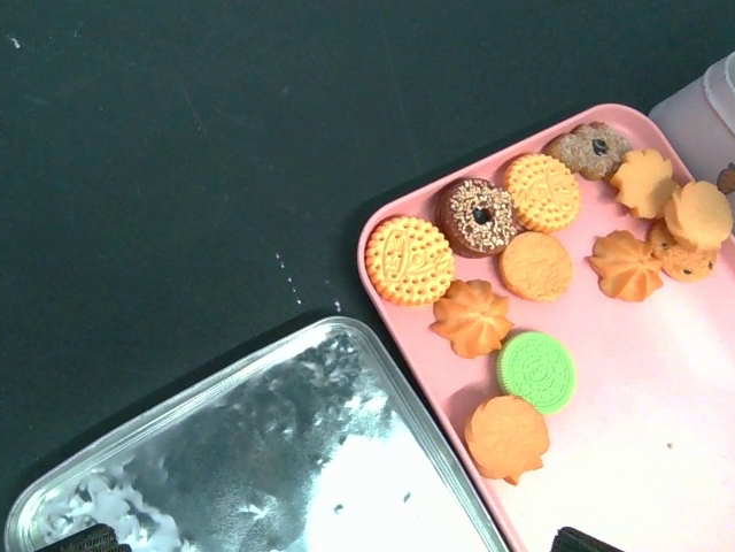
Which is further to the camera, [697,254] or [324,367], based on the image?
[697,254]

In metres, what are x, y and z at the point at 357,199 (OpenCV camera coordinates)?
(-0.006, -0.043, 0.281)

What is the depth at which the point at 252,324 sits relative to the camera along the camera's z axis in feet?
0.82

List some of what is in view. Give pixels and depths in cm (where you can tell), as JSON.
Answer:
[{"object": "sprinkled brown ring", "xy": [476, 215]}, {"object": "silver lid", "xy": [281, 460], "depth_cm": 23.5}]

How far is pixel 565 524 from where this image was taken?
0.26m

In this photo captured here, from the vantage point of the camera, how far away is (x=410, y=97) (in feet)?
1.01

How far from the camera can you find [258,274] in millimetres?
258

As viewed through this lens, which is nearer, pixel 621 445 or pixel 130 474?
pixel 130 474

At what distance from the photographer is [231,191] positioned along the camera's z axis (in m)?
0.27

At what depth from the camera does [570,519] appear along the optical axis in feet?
0.85

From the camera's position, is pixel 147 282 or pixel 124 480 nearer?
pixel 124 480

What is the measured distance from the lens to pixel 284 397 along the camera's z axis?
0.24 meters

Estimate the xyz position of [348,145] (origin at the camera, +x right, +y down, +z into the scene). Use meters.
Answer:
(-0.011, -0.075, 0.289)

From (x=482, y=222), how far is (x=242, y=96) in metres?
0.15

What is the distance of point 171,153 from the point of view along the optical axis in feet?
0.86

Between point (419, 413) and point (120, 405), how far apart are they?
14.5cm

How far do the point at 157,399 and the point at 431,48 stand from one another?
261 mm

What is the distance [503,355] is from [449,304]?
0.04 meters
